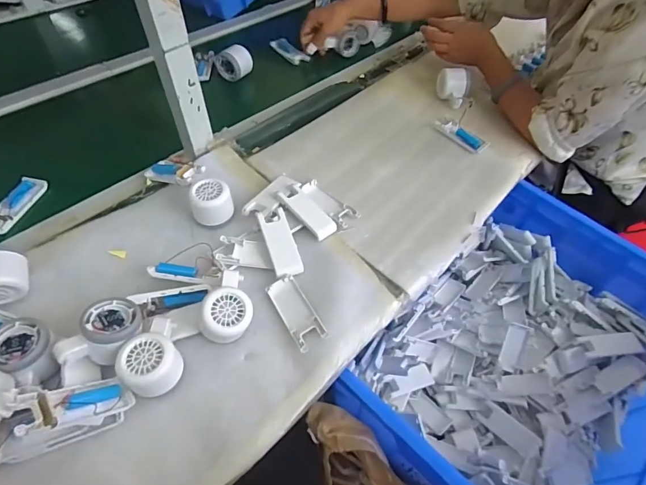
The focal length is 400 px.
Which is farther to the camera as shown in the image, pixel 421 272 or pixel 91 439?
pixel 421 272

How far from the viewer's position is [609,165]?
2.415ft

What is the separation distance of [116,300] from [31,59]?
895 millimetres

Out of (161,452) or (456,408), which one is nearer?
(161,452)

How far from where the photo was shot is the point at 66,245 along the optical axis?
0.565 m

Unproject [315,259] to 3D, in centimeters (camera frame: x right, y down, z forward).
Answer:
(-1.0, 2.3, 55.6)

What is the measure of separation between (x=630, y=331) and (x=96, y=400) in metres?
0.794

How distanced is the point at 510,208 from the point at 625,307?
26.9 centimetres

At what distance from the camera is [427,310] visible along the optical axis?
726 mm

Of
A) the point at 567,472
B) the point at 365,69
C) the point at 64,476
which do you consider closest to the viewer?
the point at 64,476

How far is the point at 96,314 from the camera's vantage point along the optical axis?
447 mm

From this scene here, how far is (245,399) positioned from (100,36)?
1108mm

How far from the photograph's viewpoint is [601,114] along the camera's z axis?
0.622m

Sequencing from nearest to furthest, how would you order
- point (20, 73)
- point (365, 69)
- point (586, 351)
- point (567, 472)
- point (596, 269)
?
1. point (567, 472)
2. point (586, 351)
3. point (596, 269)
4. point (365, 69)
5. point (20, 73)

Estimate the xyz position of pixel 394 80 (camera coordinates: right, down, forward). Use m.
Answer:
(0.158, -0.354, 0.859)

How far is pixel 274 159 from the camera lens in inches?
27.28

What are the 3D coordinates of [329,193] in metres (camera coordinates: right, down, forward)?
(0.011, -0.079, 0.637)

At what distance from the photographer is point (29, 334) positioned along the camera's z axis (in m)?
0.447

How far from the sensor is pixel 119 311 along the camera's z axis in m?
0.456

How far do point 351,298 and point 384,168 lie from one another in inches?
10.85

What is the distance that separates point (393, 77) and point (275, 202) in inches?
18.11

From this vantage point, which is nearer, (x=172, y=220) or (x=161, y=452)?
(x=161, y=452)

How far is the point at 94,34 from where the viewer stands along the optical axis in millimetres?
1092
